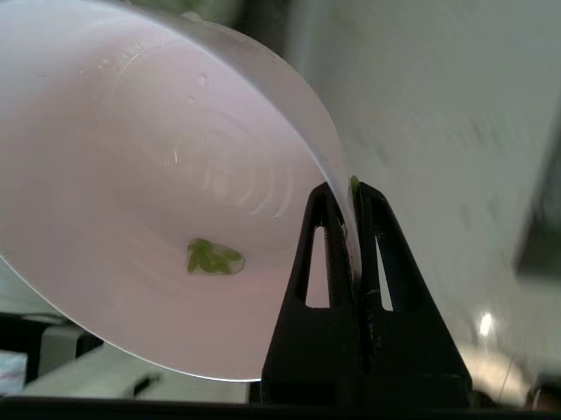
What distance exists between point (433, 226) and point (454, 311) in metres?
0.105

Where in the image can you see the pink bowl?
(111, 175)

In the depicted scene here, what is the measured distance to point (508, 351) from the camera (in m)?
0.413

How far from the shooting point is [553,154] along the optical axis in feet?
1.176

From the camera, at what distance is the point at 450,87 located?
36.2cm

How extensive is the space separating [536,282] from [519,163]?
0.446ft

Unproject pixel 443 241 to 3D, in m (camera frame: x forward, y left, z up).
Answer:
(0.397, -0.177, -0.034)

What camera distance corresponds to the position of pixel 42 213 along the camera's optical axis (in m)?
0.180

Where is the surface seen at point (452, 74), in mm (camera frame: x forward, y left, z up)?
(359, -169, 134)

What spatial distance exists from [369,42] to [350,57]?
2.3cm

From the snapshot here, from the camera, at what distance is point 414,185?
1.280ft

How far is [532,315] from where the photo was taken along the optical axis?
39.8cm

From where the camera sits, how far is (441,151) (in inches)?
14.87

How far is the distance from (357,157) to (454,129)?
103mm

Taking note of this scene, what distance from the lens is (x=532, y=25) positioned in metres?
0.336
